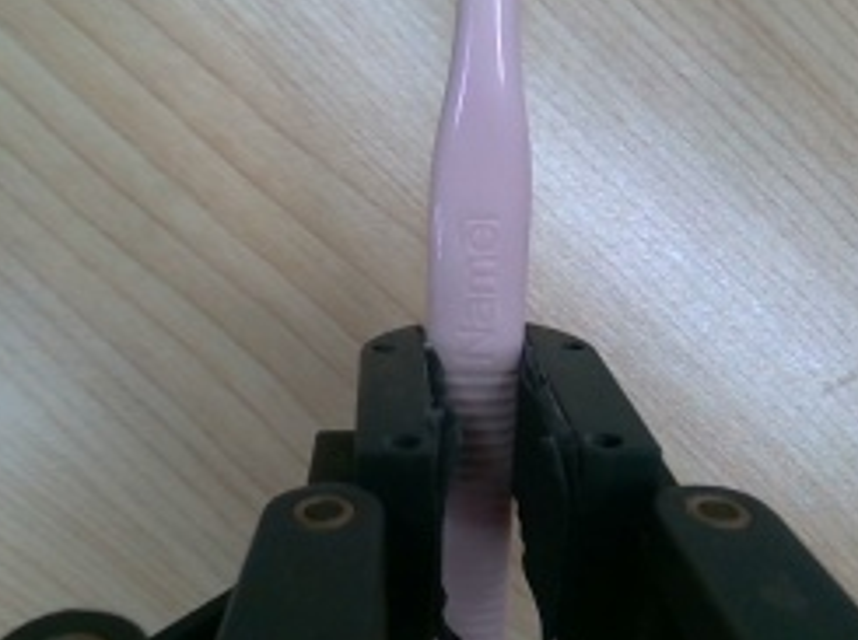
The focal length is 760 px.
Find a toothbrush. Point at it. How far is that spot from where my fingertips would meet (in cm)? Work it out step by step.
Where the fingertips would meet: pixel (465, 389), depth: about 11.2 cm
Toothbrush: pixel (481, 159), depth: about 9.2 cm
Forward = object depth - fingertip depth = 9.2 - 11.2 = -2.0 cm
Right of the fingertips: about 0.0 cm
Down from the fingertips: about -2.9 cm
Distance = sqrt(forward^2 + right^2 + down^2) = sqrt((-2.0)^2 + 0.0^2 + (-2.9)^2) = 3.5 cm
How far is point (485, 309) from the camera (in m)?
0.095
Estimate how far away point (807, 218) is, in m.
0.150
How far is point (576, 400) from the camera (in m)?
0.085
